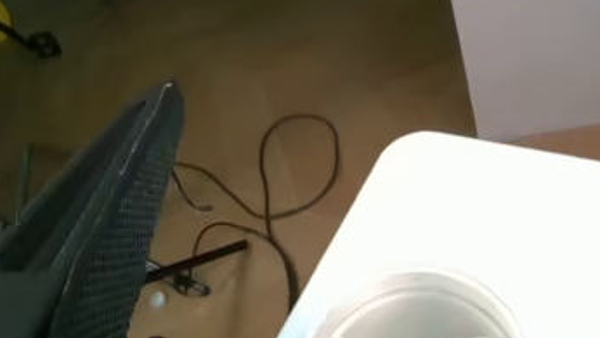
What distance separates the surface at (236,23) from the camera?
About 1.98 m
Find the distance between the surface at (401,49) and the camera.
About 1.58 m
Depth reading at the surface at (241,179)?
About 1.49 m
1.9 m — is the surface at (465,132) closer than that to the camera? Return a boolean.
True
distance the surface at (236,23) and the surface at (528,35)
About 1.22 m
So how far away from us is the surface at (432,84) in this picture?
About 1.45 m
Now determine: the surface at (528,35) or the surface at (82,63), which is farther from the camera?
The surface at (82,63)
